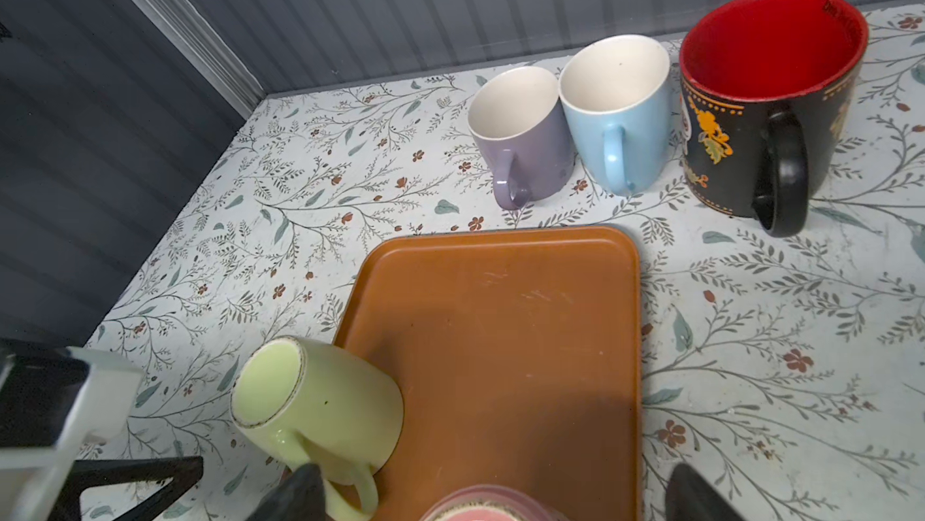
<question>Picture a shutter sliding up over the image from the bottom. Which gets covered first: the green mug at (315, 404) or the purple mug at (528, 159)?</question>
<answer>the green mug</answer>
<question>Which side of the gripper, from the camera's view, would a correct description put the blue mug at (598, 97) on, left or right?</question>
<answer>right</answer>
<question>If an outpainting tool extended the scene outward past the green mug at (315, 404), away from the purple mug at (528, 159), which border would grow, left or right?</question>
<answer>left</answer>
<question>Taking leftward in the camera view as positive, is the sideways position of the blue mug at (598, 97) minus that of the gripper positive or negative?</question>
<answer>negative</answer>
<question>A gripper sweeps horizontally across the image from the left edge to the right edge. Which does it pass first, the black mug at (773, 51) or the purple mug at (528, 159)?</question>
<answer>the purple mug</answer>
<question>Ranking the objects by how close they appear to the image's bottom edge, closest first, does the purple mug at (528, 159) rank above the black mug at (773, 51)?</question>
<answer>yes</answer>
